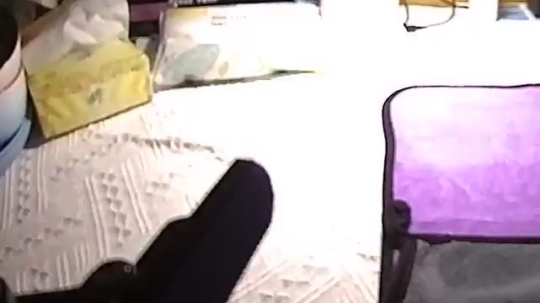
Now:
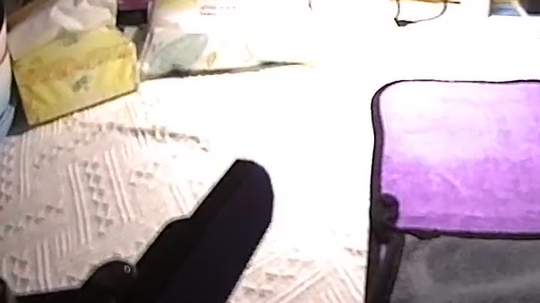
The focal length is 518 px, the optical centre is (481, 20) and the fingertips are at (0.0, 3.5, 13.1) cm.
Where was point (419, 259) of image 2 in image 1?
[431, 264]
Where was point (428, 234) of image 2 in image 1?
[439, 239]
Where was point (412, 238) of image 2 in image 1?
[423, 243]
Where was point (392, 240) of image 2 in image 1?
[404, 245]
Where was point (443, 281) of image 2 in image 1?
[454, 285]
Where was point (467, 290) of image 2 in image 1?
[478, 294]
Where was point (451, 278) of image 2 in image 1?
[462, 282]
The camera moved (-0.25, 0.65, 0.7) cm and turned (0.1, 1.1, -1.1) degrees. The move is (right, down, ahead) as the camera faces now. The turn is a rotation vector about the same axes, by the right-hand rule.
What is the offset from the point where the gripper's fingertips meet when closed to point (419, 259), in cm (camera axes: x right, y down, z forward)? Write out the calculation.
Match in image 1: (431, 264)
Lens distortion: too large to triangulate
Estimated depth ≈ 28.1 cm
Right of the camera ≈ -3.7 cm
Down from the camera ≈ 14.1 cm
Offset = (right, down, depth) - fingertips = (-3.7, 14.1, 28.1) - (0.0, 3.5, 13.1) = (-3.7, 10.6, 15.0) cm
Is that point where the fingertips would close? no
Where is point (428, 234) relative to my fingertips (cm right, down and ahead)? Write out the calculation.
Match in image 1: (439, 239)
Lens distortion: too large to triangulate
Estimated depth ≈ 30.4 cm
Right of the camera ≈ -3.4 cm
Down from the camera ≈ 13.4 cm
Offset = (right, down, depth) - fingertips = (-3.4, 13.4, 30.4) - (0.0, 3.5, 13.1) = (-3.4, 9.9, 17.3) cm
Is that point where the fingertips would close? no
